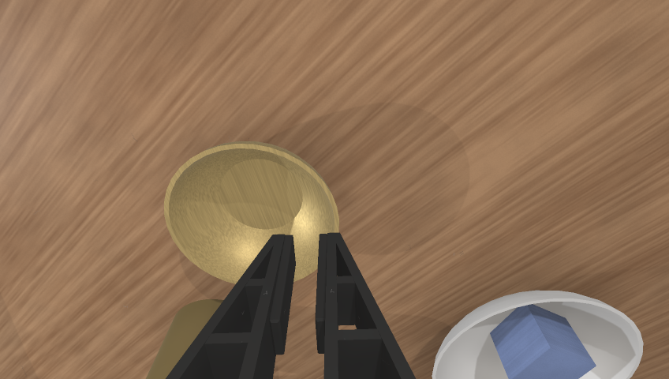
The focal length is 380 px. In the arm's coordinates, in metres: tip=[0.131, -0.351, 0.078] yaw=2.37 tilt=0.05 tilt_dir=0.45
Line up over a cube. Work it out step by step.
Cube: pixel (540, 346)
Spot straight below the gripper: (323, 102)
Offset right in the image ≈ 0.164 m
Offset up in the image ≈ -0.185 m
Image right, in the arm's axes = (cos(yaw), sin(yaw)) = (cos(2.37), sin(2.37)) = (-0.717, 0.697)
Image up, in the arm's axes = (-sin(yaw), cos(yaw)) = (-0.697, -0.717)
Move = offset right * image right + offset up * image up = 0.164 * (-0.717, 0.697) + (-0.185) * (-0.697, -0.717) = (0.011, 0.247) m
Target = tip + move = (0.131, -0.351) + (0.011, 0.247) = (0.142, -0.104) m
Distance to move = sqrt(0.011^2 + 0.247^2) = 0.247 m
Lined up to begin with (within 0.02 m)? 0.247 >= 0.02, so no
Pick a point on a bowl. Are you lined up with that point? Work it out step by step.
Bowl: pixel (247, 207)
Spot straight below the gripper: (323, 102)
Offset right in the image ≈ -0.060 m
Offset up in the image ≈ -0.078 m
Image right, in the arm's axes = (cos(yaw), sin(yaw)) = (cos(2.37), sin(2.37)) = (-0.717, 0.697)
Image up, in the arm's axes = (-sin(yaw), cos(yaw)) = (-0.697, -0.717)
Move = offset right * image right + offset up * image up = -0.060 * (-0.717, 0.697) + (-0.078) * (-0.697, -0.717) = (0.097, 0.014) m
Target = tip + move = (0.131, -0.351) + (0.097, 0.014) = (0.228, -0.337) m
Distance to move = sqrt(0.097^2 + 0.014^2) = 0.098 m
Lined up (within 0.02 m)? 0.098 >= 0.02, so no
